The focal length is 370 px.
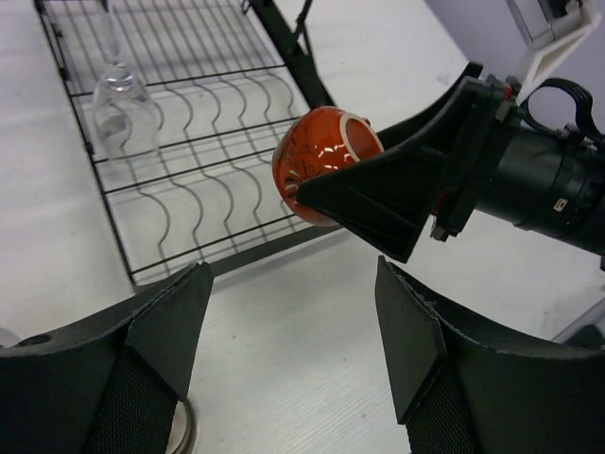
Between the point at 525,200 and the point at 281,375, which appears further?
the point at 281,375

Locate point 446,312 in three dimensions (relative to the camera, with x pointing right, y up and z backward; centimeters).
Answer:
(3.4, -2.1, -9.1)

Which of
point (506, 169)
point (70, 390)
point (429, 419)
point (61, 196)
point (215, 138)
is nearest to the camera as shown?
point (70, 390)

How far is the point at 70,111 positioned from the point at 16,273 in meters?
0.194

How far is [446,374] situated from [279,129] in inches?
17.50

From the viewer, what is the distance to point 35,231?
35.8 cm

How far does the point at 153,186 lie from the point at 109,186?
1.71 inches

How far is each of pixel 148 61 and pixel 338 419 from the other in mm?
482

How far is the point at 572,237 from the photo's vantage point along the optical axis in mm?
218

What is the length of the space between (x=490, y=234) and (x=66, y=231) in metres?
0.546

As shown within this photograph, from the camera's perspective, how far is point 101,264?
1.197 feet

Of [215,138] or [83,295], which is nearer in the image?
[83,295]

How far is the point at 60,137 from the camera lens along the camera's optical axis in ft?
1.322

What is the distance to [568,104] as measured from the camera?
0.633 metres

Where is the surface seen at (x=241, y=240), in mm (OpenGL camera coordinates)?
(-75, -12, -414)

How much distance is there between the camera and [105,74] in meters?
0.289

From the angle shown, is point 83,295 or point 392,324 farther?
point 83,295

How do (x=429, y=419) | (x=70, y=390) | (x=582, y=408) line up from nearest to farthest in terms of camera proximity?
(x=582, y=408)
(x=70, y=390)
(x=429, y=419)

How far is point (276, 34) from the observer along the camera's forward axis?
1.720 ft

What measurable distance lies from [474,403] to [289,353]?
34.0 cm

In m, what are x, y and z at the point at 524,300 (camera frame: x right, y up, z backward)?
(0.306, -0.100, -0.517)

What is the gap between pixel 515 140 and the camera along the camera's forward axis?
20.3 centimetres

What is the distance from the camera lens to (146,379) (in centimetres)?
9.8
